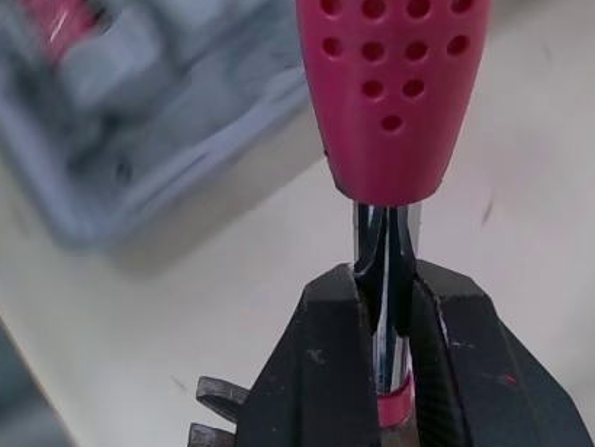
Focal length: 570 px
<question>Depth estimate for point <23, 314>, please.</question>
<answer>Roughly 23.2 centimeters.</answer>
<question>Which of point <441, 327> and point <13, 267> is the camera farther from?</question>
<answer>Point <13, 267>.</answer>
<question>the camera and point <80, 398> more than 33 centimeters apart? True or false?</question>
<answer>False.</answer>
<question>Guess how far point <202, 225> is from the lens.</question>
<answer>Roughly 20.6 centimeters.</answer>
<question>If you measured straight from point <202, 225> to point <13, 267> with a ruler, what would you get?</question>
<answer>Roughly 8.6 centimeters.</answer>
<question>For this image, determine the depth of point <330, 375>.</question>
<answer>Roughly 6.5 centimeters.</answer>
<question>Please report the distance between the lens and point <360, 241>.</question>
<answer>Roughly 9.2 centimeters.</answer>
